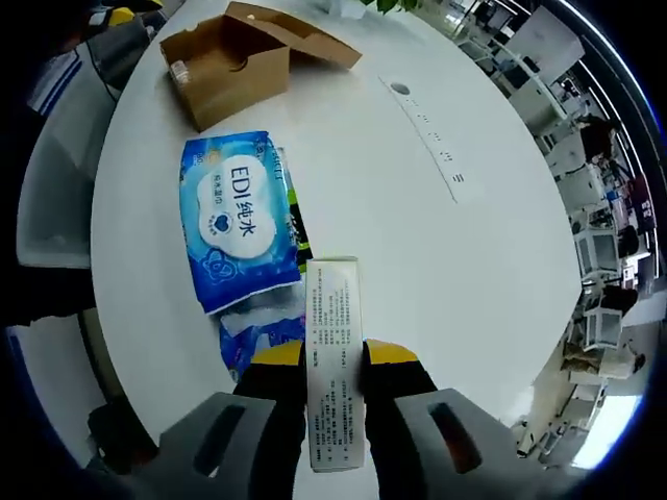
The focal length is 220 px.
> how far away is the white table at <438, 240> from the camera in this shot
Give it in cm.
Somewhere near 27.5 centimeters.
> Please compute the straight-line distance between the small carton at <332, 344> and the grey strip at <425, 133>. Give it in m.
Best guess: 0.361 meters.
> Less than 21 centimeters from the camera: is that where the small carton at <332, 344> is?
Yes.
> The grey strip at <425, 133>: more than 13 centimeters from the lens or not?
Yes.
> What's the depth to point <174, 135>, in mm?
Its depth is about 236 millimeters.
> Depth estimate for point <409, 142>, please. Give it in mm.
It's roughly 304 millimeters from the lens.
